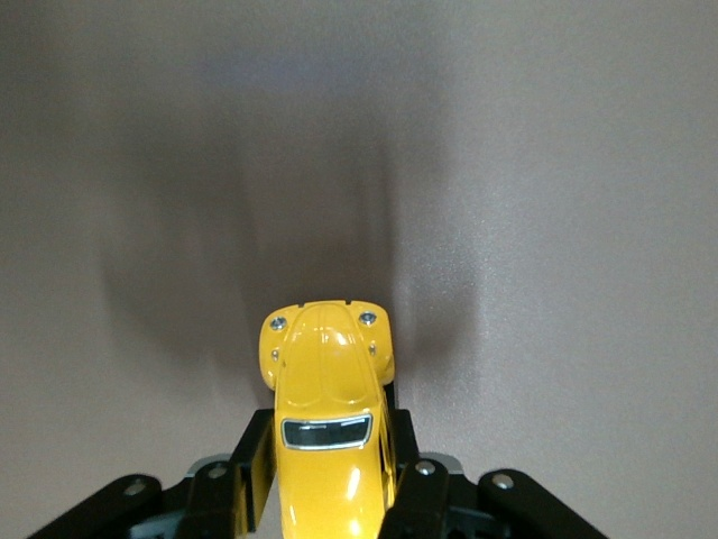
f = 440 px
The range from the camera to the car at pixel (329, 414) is 132 mm.
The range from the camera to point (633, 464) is 169 mm.
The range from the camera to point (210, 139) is 152 mm.
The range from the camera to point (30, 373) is 171 mm.
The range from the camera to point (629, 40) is 143 mm.
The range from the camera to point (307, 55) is 146 mm.
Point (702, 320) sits 158 mm from the camera.
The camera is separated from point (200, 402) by 170 mm.
